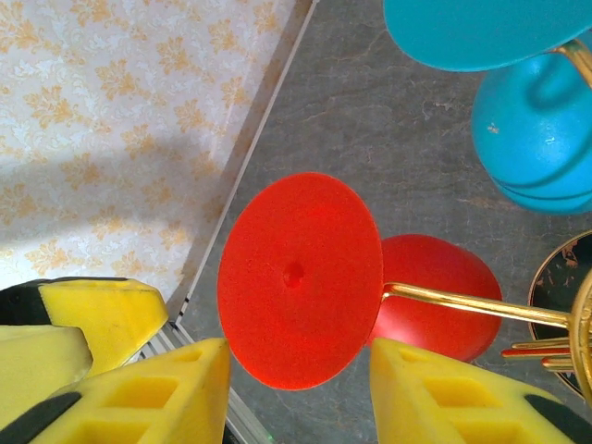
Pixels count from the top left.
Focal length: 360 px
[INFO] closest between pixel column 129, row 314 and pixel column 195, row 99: pixel column 129, row 314
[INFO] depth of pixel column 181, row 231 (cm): 68.6
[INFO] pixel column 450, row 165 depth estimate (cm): 40.9
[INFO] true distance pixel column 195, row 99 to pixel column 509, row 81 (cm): 54.4
